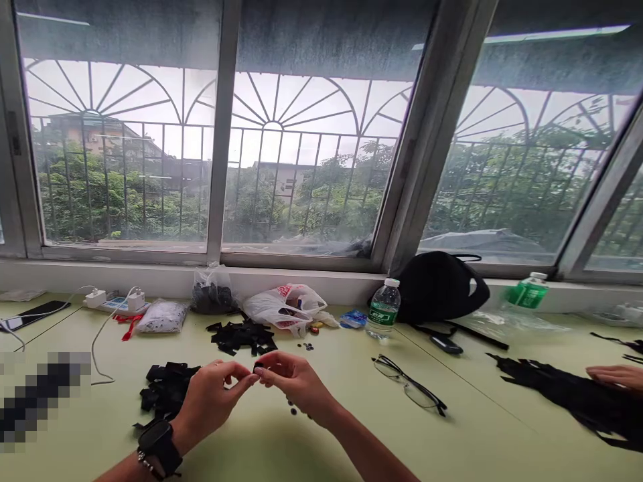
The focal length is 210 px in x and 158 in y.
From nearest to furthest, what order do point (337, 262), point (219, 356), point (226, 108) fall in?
point (219, 356) < point (226, 108) < point (337, 262)

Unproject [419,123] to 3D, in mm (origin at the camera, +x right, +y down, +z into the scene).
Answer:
(304, -524, 875)

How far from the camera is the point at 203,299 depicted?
0.552 meters

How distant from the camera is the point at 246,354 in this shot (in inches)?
19.02

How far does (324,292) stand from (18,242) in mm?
1207

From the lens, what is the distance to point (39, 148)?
11.143 feet

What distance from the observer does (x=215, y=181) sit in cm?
64.0

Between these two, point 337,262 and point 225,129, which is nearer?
point 225,129

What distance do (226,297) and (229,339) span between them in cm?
16.5

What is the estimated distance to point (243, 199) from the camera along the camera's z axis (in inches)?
248.28

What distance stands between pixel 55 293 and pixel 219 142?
3.077ft

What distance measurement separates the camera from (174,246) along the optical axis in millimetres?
959

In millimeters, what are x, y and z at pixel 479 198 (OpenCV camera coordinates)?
(1156, -454, 2286)

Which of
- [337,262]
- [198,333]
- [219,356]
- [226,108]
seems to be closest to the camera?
[219,356]

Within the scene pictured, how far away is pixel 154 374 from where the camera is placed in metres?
0.342

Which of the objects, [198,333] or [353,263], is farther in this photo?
[353,263]

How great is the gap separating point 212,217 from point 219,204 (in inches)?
2.58

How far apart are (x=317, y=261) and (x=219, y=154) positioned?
67.9cm

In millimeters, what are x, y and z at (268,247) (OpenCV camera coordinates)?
(-260, 43, 1072)

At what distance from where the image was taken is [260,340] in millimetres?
545

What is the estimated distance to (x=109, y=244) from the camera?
0.774 meters

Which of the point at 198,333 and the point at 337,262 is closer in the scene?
the point at 198,333

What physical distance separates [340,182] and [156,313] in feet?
11.215
